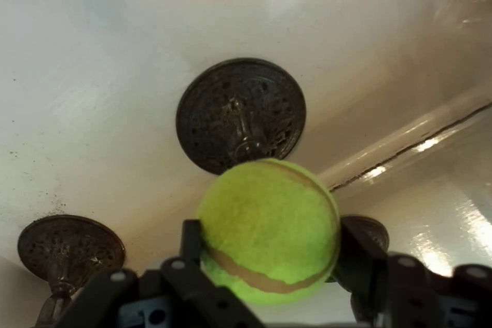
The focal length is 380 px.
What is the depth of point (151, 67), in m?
0.242
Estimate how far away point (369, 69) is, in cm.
25.2
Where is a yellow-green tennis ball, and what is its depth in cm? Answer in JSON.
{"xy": [268, 216], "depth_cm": 14.6}
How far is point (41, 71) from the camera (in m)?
0.240
